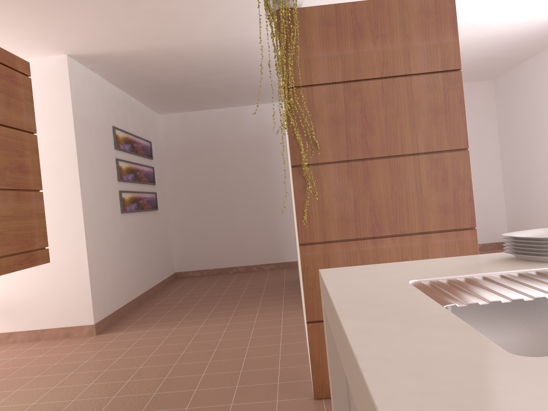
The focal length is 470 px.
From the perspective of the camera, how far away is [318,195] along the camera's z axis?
242 cm

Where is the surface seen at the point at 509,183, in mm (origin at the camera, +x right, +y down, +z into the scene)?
(3388, -312, 6837)

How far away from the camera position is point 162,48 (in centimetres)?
427

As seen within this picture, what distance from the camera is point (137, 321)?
461cm

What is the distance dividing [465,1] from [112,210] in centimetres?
380

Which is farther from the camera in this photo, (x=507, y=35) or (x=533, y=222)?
(x=533, y=222)

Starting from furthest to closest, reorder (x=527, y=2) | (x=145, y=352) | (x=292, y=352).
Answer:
(x=527, y=2)
(x=145, y=352)
(x=292, y=352)

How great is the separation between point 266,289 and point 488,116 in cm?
424

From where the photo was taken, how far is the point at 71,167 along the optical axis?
13.8 ft

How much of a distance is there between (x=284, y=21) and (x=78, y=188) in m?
2.66

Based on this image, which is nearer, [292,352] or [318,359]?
[318,359]

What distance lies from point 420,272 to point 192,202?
20.0 feet

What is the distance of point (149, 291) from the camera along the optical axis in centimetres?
581

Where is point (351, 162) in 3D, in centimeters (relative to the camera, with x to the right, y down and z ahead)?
(40, -22, 241)

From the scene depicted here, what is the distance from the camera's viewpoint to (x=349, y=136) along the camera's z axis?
2.41 meters

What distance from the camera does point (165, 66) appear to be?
479 centimetres

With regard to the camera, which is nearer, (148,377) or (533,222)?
(148,377)

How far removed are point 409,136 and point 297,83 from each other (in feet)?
2.05

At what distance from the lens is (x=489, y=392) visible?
54cm

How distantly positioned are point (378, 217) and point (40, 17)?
2.77 meters

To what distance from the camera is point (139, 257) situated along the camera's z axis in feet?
18.5

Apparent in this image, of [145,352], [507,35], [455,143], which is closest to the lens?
[455,143]

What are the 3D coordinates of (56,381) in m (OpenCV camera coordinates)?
(-1.41, 1.15, 3.09)
